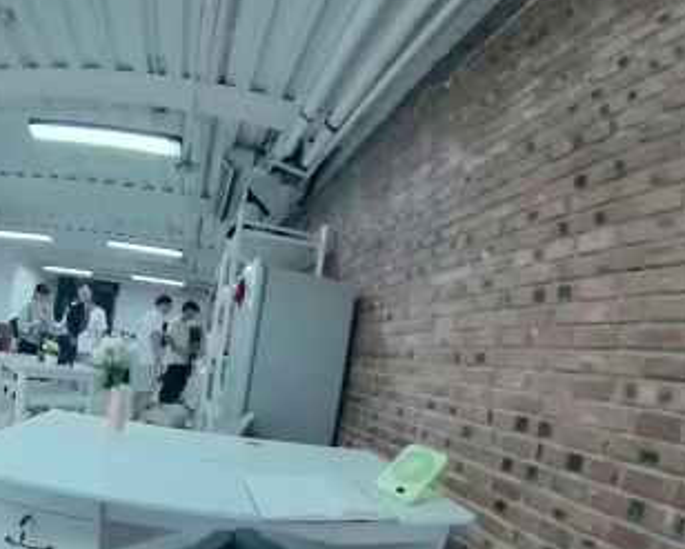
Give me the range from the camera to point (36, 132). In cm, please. 189.0 cm
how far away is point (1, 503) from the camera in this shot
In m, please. 0.343 m
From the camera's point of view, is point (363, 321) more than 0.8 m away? yes
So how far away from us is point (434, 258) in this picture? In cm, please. 144.8 cm
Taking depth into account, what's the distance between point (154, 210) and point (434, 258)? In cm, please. 367.3 cm
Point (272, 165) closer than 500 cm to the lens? yes
